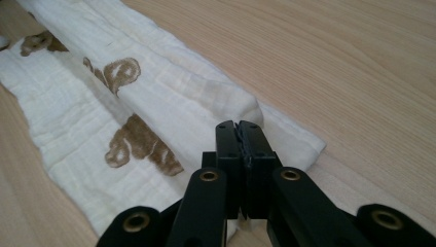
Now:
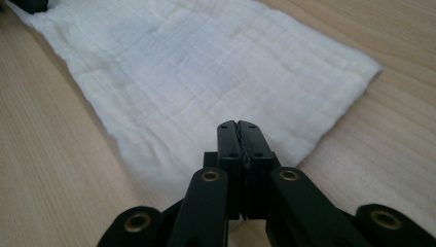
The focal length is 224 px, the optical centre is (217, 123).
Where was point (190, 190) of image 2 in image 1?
on the gripper
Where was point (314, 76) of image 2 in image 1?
hidden
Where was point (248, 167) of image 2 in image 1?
on the gripper
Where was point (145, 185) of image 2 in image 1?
out of view
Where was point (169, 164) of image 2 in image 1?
out of view
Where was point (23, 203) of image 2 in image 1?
out of view
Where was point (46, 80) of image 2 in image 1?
out of view
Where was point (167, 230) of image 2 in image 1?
on the gripper
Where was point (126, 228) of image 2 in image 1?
on the gripper
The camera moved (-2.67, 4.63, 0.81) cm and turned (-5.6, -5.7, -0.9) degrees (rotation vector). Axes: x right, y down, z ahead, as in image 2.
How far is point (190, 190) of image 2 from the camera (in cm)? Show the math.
Same point in image 1: it moves with the camera, so can't triangulate
Estimated depth ≈ 6.2 cm
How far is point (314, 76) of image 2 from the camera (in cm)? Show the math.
Same point in image 1: hidden, so can't triangulate
Estimated depth ≈ 14.1 cm
